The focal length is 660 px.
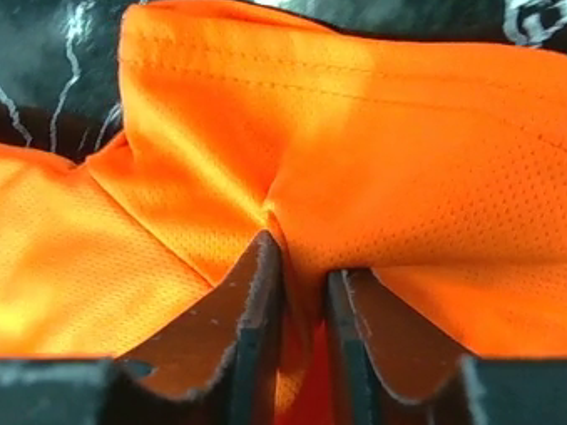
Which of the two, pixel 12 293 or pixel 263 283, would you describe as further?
pixel 12 293

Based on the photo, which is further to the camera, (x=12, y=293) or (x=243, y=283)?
(x=12, y=293)

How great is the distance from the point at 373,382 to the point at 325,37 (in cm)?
10.1

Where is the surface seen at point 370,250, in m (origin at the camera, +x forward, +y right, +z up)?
(0.131, 0.017, -0.007)

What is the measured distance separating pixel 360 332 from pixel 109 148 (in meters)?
0.111

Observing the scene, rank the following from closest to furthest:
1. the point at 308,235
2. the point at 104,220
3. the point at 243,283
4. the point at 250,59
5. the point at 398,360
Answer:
the point at 398,360 → the point at 243,283 → the point at 308,235 → the point at 250,59 → the point at 104,220

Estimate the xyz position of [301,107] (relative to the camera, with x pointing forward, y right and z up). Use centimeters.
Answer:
(15.3, 0.4, 2.5)

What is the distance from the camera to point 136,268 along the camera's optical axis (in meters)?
0.178

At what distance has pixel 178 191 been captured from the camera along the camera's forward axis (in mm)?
165

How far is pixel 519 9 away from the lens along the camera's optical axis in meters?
0.139

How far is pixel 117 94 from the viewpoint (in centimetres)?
18.8

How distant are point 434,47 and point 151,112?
0.225 feet

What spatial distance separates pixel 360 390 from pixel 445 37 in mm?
105

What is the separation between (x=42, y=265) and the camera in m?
0.190

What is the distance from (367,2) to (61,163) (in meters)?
0.101

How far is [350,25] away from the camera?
0.509 feet

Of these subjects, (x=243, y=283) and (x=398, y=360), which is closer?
(x=398, y=360)

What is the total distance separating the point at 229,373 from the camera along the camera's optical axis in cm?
7.5

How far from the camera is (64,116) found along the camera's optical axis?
0.198 meters

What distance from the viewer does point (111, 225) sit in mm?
180

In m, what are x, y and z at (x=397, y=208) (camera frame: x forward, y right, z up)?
(0.131, 0.023, 0.001)

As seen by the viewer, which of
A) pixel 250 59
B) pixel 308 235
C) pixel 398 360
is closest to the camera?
pixel 398 360
